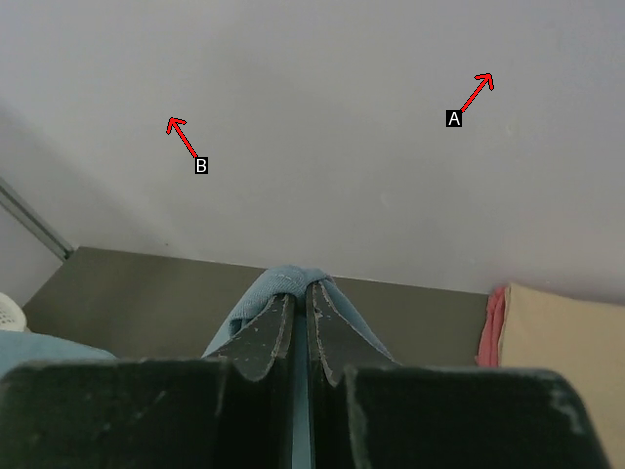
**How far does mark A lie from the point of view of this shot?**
326mm

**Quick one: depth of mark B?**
485mm

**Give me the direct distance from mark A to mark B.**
367mm

